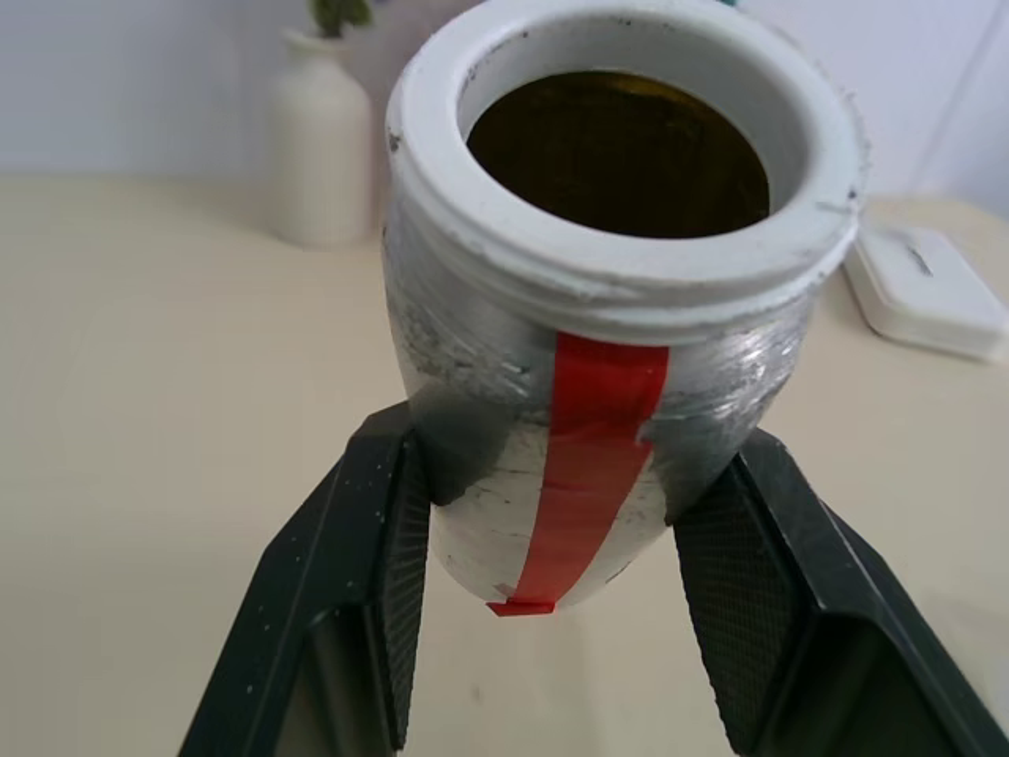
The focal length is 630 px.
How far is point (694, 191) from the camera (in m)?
0.070
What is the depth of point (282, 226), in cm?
43.0
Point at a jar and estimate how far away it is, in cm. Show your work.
Location: (590, 366)
Endpoints: (388, 306), (811, 306)
Apparent size = 811 - 388 = 423 px
Actual size ≈ 4.0 cm
Distance = focal length * actual size / apparent size = 630 * 4.0 / 423 = 6.0 cm
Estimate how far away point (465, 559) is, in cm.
9.8
